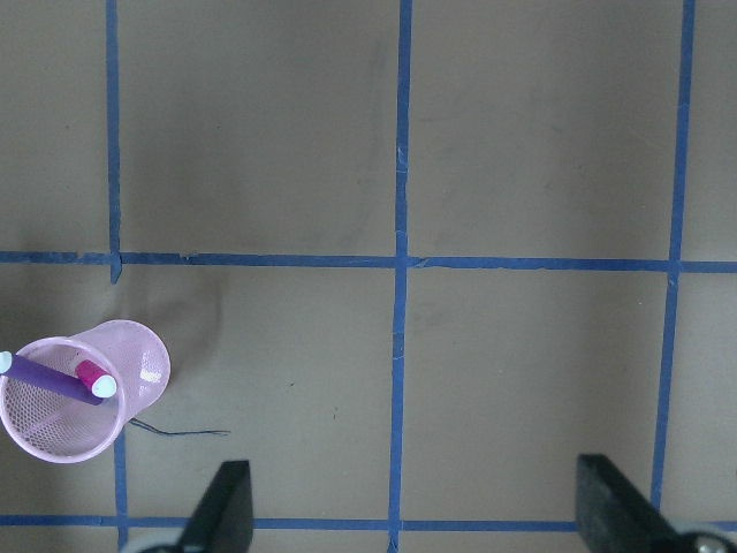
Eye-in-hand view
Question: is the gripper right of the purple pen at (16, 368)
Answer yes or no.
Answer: yes

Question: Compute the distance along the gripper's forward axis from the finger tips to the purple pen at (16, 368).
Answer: approximately 17.4 cm

